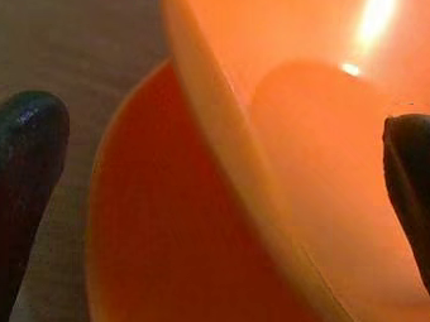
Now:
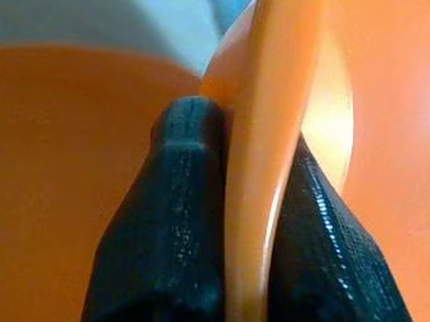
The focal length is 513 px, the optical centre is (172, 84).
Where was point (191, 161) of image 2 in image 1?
on the gripper
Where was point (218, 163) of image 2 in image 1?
on the gripper
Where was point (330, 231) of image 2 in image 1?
on the gripper
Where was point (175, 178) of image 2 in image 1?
on the gripper
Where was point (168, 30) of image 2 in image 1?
out of view
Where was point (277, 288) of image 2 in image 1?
on the gripper
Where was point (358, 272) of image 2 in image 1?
on the gripper
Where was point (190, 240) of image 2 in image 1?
on the gripper
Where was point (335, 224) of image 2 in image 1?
on the gripper
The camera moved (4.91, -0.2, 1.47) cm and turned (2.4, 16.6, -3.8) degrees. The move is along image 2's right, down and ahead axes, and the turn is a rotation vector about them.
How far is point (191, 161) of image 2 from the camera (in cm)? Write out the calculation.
Match in image 1: it moves with the camera, so can't triangulate
Estimated depth ≈ 6.7 cm
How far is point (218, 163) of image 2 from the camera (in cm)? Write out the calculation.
Match in image 1: it moves with the camera, so can't triangulate
Estimated depth ≈ 6.8 cm
